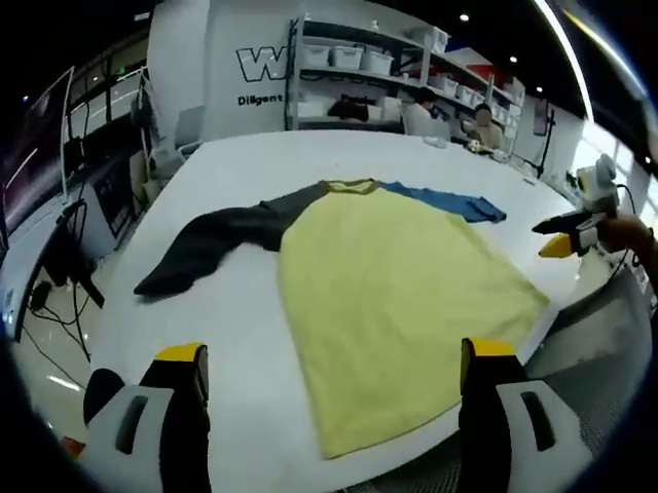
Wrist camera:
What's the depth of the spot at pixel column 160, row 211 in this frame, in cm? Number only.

35

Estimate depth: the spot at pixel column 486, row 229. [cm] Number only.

38

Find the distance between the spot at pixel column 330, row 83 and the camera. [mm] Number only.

2174

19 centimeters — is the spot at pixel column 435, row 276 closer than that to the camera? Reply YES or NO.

NO

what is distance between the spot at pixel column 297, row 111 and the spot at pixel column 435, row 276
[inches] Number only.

82

